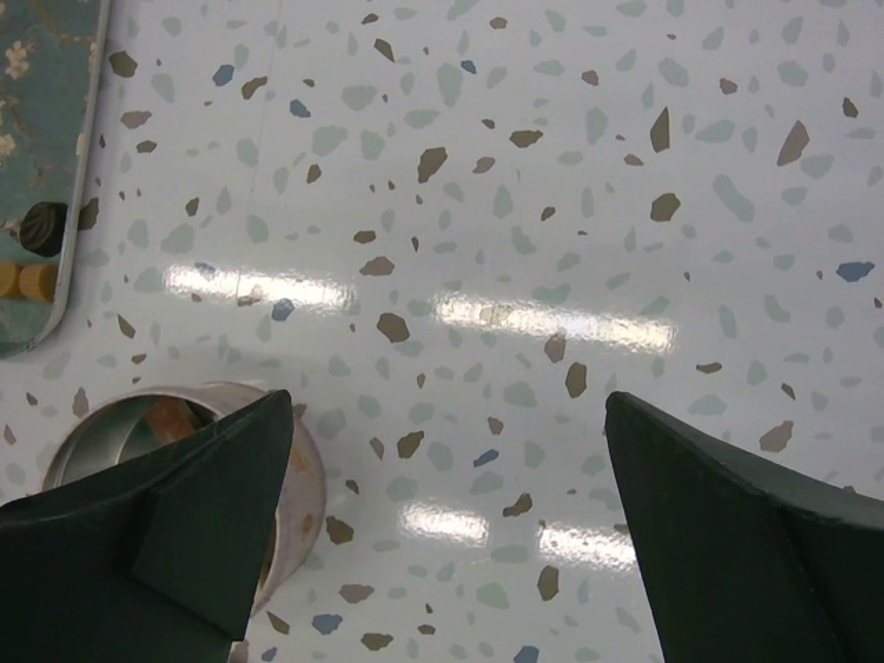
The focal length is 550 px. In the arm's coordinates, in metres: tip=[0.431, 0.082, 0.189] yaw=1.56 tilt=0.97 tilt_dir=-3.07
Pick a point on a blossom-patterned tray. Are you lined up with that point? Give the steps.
Blossom-patterned tray: at (50, 37)
Spot straight below the gripper: (484, 396)
Gap right in the picture ≈ -0.283 m
Gap up in the picture ≈ 0.232 m
Picture right, in the arm's axes = (cos(yaw), sin(yaw)) = (cos(1.56), sin(1.56)) = (0.011, 1.000)
Picture up, in the arm's axes = (-sin(yaw), cos(yaw)) = (-1.000, 0.011)
Move = gap right * picture right + gap up * picture up = -0.283 * (0.011, 1.000) + 0.232 * (-1.000, 0.011) = (-0.235, -0.280) m
Goal = tip + move = (0.431, 0.082) + (-0.235, -0.280) = (0.196, -0.198) m
Distance to move = sqrt((-0.235)^2 + (-0.280)^2) = 0.366 m
Lined up (within 0.02 m)? 0.366 >= 0.02, so no
